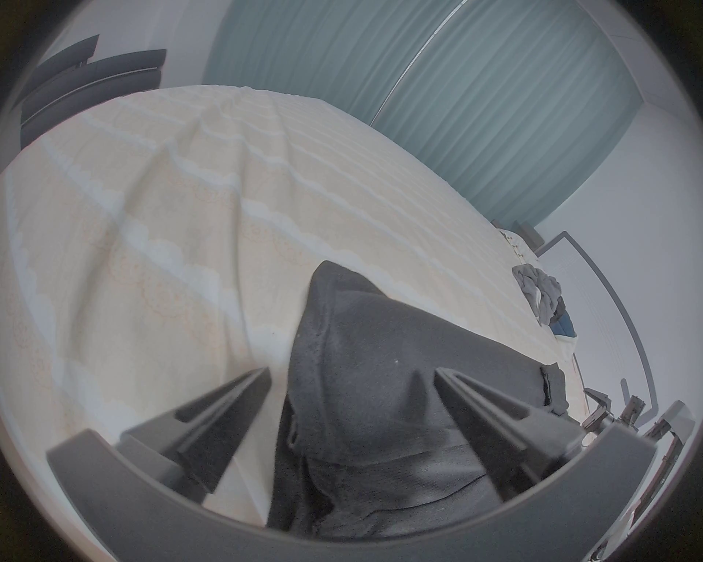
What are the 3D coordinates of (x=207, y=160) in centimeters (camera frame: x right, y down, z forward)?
(-12.2, -10.4, 12.2)

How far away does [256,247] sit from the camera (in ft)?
0.362

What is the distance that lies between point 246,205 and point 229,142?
0.107m

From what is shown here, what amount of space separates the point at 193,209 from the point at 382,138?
3.174ft

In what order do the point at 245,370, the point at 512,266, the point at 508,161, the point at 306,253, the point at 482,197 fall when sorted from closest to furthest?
the point at 245,370 → the point at 306,253 → the point at 512,266 → the point at 508,161 → the point at 482,197

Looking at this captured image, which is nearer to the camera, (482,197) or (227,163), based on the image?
(227,163)

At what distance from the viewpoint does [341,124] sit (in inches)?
19.70

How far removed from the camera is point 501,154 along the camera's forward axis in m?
1.032

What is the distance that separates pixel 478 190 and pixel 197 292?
1.822m

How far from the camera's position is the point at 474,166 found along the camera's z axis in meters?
1.168

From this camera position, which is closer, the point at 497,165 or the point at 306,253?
the point at 306,253

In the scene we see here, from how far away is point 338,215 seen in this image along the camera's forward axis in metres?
0.171

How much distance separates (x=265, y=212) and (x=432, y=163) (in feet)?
5.133

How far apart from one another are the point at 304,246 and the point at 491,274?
40.9cm

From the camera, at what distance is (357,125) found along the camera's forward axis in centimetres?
68.0

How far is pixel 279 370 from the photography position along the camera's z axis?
8.1 cm

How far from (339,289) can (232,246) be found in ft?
0.232

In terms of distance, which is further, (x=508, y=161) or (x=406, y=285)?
(x=508, y=161)

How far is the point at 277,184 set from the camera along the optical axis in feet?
0.486

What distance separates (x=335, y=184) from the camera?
203mm

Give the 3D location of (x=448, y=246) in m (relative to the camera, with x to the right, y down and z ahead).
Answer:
(0.161, -0.056, 0.287)

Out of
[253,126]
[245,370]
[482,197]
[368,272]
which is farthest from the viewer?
[482,197]

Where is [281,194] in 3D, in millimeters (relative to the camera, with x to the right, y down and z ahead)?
(-57, -72, 144)
